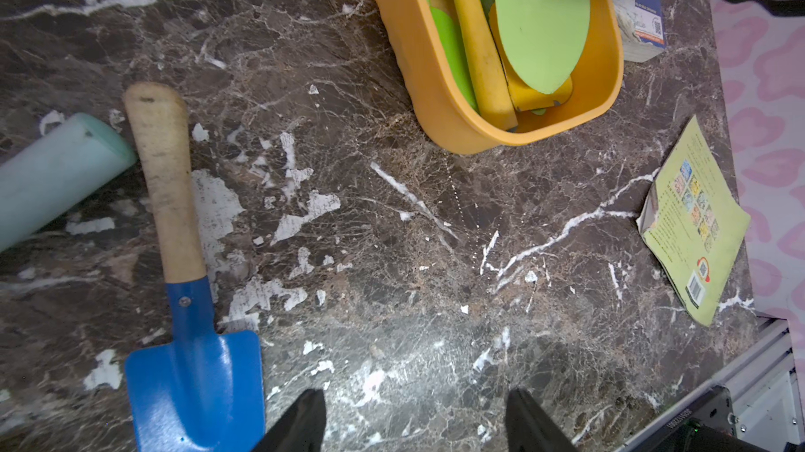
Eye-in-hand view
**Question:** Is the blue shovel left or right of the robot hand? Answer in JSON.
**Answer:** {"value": "left"}

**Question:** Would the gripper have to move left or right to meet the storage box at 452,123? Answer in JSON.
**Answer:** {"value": "right"}

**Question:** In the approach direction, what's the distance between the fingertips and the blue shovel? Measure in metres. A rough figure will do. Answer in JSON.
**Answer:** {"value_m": 0.05}

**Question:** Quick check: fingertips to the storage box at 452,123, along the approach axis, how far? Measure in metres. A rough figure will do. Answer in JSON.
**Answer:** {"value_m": 0.13}

